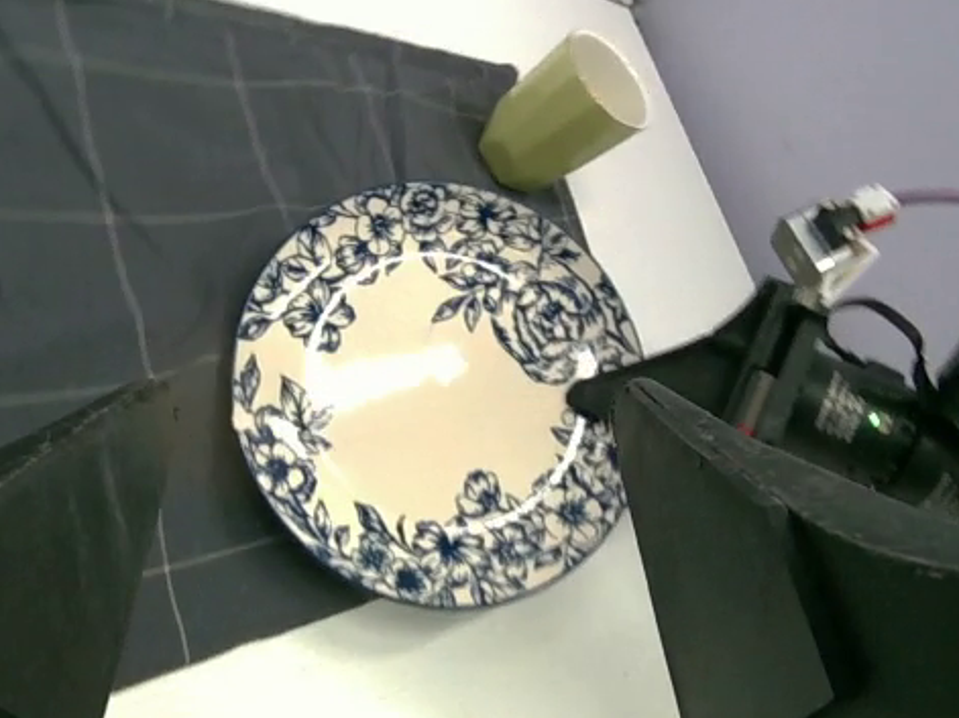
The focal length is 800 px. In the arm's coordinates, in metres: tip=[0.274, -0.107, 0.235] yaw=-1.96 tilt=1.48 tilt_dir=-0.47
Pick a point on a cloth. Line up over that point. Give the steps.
Cloth: at (123, 141)
Where the gripper would land: (54, 598)
Gap right in the image ≈ -0.019 m (as if seen from straight overhead; perspective puts the point's pixel right of the landing spot)
Gap up in the image ≈ 0.219 m
Image right, in the arm's axes = (cos(yaw), sin(yaw)) = (cos(-1.96), sin(-1.96)) = (-0.379, -0.925)
Image up, in the arm's axes = (-sin(yaw), cos(yaw)) = (0.925, -0.379)
Move = gap right × image right + gap up × image up = -0.019 × (-0.379, -0.925) + 0.219 × (0.925, -0.379) = (0.210, -0.065) m
New position = tip + move = (0.274, -0.107) + (0.210, -0.065) = (0.484, -0.172) m
Length of the move = √(0.210² + (-0.065)²) = 0.220 m
Lined up to begin with (within 0.02 m)? 0.220 ≥ 0.02, so no
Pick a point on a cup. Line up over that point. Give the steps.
Cup: at (575, 106)
Where the gripper would land: (54, 598)
Gap right in the image ≈ 0.238 m
Gap up in the image ≈ 0.329 m
Image right, in the arm's axes = (cos(yaw), sin(yaw)) = (cos(-1.96), sin(-1.96)) = (-0.379, -0.925)
Image up, in the arm's axes = (-sin(yaw), cos(yaw)) = (0.925, -0.379)
Move = gap right × image right + gap up × image up = 0.238 × (-0.379, -0.925) + 0.329 × (0.925, -0.379) = (0.214, -0.345) m
New position = tip + move = (0.274, -0.107) + (0.214, -0.345) = (0.488, -0.452) m
Length of the move = √(0.214² + (-0.345)²) = 0.406 m
Lined up to begin with (within 0.02 m)? 0.406 ≥ 0.02, so no
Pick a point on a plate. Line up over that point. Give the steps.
Plate: at (422, 328)
Where the gripper would land: (54, 598)
Gap right in the image ≈ 0.157 m
Gap up in the image ≈ 0.160 m
Image right, in the arm's axes = (cos(yaw), sin(yaw)) = (cos(-1.96), sin(-1.96)) = (-0.379, -0.925)
Image up, in the arm's axes = (-sin(yaw), cos(yaw)) = (0.925, -0.379)
Move = gap right × image right + gap up × image up = 0.157 × (-0.379, -0.925) + 0.160 × (0.925, -0.379) = (0.088, -0.206) m
New position = tip + move = (0.274, -0.107) + (0.088, -0.206) = (0.362, -0.313) m
Length of the move = √(0.088² + (-0.206)²) = 0.224 m
Lined up to begin with (within 0.02 m)? 0.224 ≥ 0.02, so no
